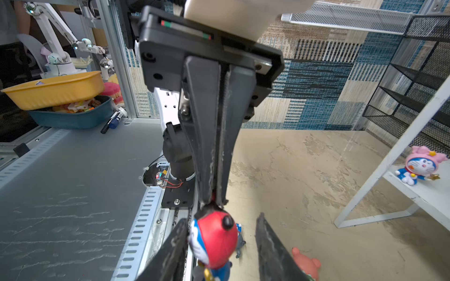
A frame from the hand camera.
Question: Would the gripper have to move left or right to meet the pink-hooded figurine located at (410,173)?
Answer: The pink-hooded figurine located at (410,173)? right.

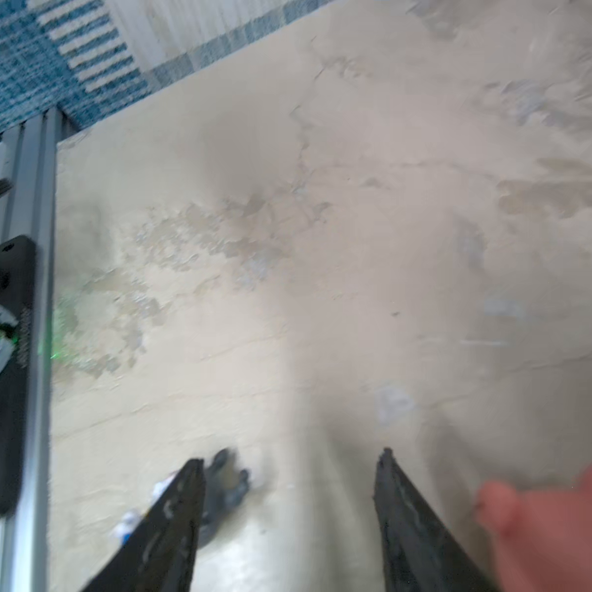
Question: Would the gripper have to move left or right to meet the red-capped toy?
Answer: The red-capped toy? right.

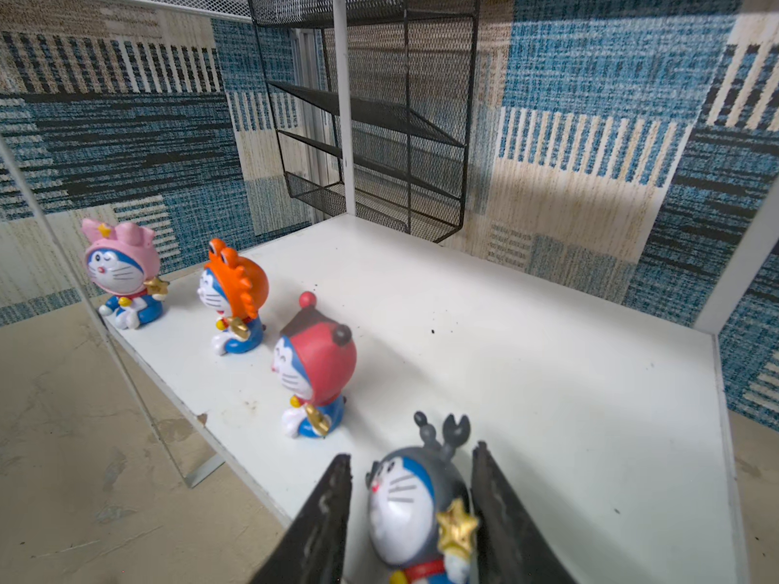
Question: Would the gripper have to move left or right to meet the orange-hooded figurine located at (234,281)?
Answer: The orange-hooded figurine located at (234,281)? left.

